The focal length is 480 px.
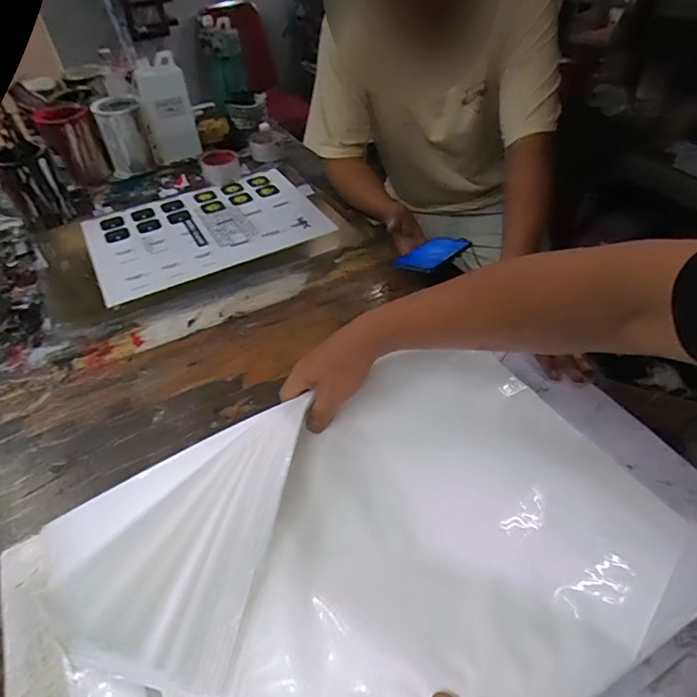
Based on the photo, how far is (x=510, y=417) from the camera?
1.630 feet

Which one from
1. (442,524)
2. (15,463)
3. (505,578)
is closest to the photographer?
(505,578)

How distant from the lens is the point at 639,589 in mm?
362

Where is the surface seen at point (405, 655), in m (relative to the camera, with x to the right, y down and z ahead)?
(0.042, 0.226, 0.352)

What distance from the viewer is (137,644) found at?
33.0 centimetres

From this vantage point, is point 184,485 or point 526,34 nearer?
point 184,485

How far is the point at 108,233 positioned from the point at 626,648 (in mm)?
979

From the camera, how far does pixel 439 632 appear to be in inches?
14.25

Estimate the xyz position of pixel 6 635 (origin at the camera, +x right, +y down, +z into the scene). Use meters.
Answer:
(-0.314, 0.264, 0.441)

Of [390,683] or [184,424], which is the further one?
[184,424]

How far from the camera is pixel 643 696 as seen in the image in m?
0.40

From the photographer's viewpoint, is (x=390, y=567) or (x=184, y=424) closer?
(x=390, y=567)

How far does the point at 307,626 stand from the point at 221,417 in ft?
1.00

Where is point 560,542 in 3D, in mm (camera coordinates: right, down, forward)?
(177, 162, 400)

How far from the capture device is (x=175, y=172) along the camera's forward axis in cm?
105.9

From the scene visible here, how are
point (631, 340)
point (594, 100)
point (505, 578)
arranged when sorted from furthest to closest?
point (594, 100) > point (505, 578) > point (631, 340)

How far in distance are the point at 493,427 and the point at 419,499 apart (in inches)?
4.37

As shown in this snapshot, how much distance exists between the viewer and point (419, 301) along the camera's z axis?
15.67 inches

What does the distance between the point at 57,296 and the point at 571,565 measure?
2.736 ft

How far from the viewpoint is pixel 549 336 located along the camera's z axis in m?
0.35

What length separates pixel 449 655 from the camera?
348 mm

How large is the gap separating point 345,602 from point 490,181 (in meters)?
0.85

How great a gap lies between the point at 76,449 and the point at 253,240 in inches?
18.44
